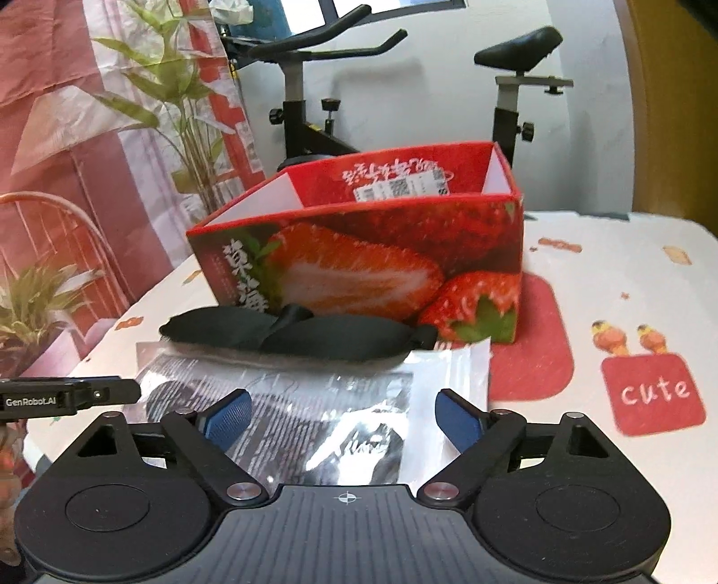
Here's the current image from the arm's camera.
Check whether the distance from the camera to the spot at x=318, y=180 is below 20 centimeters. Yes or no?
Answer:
No.
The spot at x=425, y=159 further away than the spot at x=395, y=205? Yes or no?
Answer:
Yes.
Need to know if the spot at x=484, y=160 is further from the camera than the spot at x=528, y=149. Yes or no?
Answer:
No.
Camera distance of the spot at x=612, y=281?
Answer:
27.6 centimeters, roughly.
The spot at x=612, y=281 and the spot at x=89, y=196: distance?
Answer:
Around 74.8 centimeters, point to point.
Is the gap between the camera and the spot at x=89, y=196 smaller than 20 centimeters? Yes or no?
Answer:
No.
